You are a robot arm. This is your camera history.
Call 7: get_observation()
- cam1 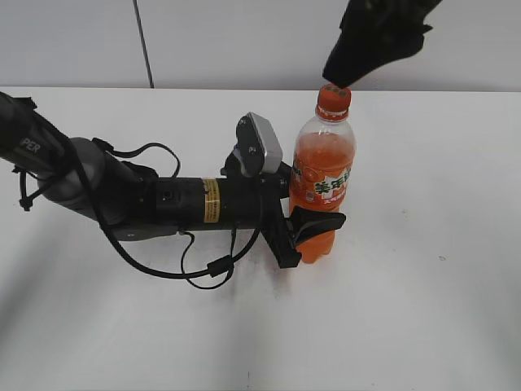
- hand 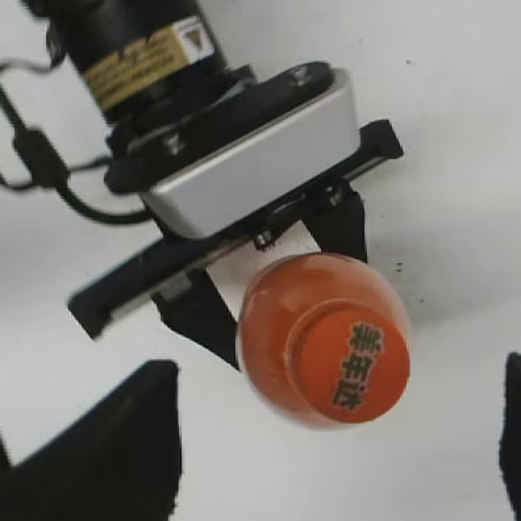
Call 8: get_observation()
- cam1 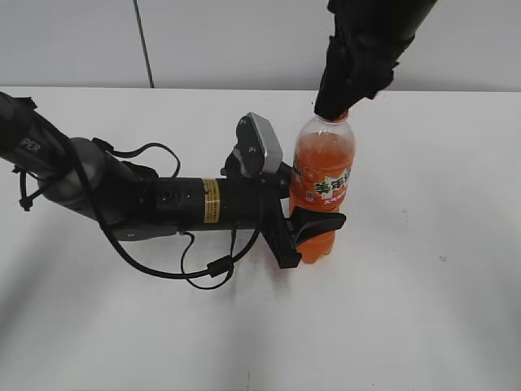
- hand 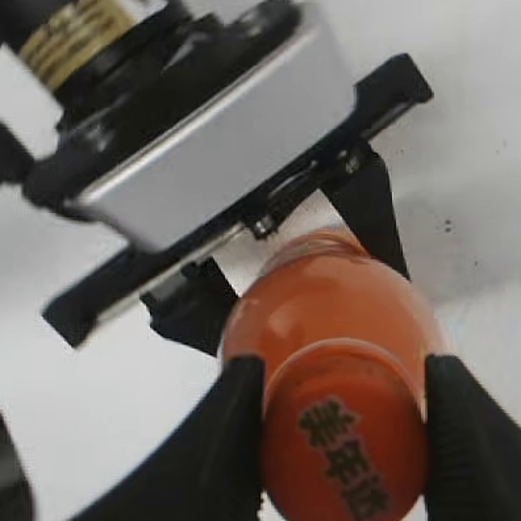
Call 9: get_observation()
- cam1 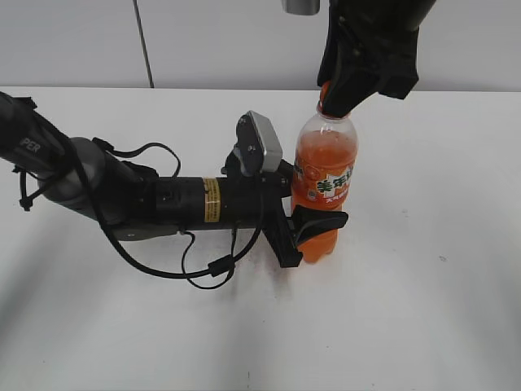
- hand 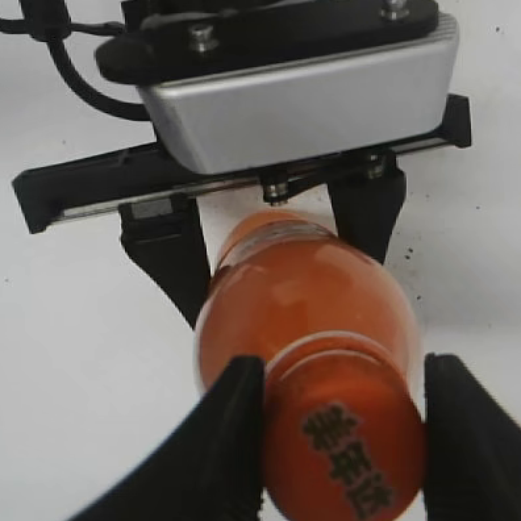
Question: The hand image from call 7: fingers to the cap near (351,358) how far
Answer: 4.1 centimetres

